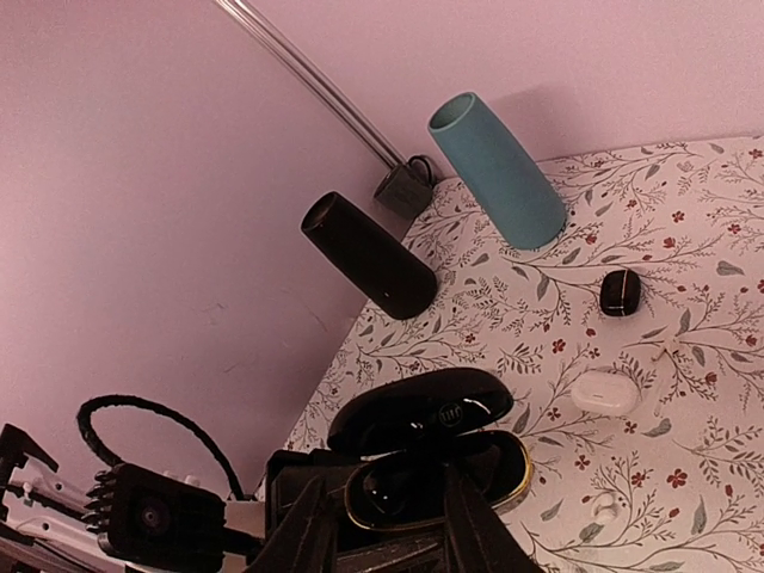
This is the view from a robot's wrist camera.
(1) Suppose a robot drags the teal vase a little to the left. Relative to the image, is that toward the centre or away from the centre?
Solution: toward the centre
(2) Of the two upright gridlines in a rule-of-thirds overlay, which one, left or right, is more distant from the teal vase?
Solution: left
